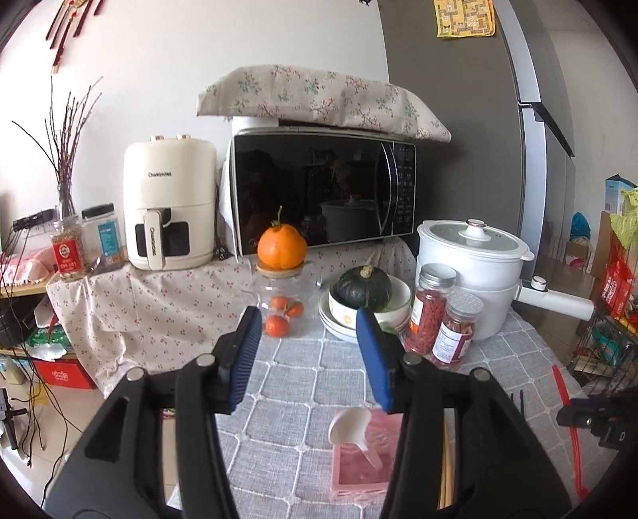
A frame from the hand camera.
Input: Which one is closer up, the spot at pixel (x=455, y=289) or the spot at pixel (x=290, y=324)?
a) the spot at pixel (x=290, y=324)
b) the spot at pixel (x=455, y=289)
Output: b)
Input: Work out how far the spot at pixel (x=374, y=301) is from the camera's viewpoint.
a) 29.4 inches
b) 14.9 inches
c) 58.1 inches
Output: b)
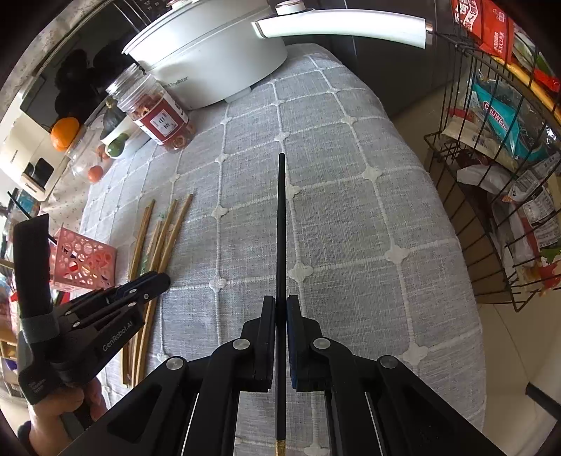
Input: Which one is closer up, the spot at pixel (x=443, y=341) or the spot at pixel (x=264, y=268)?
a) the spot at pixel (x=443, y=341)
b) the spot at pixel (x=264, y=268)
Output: a)
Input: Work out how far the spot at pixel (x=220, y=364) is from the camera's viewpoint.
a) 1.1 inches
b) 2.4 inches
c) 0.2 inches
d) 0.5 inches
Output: b)
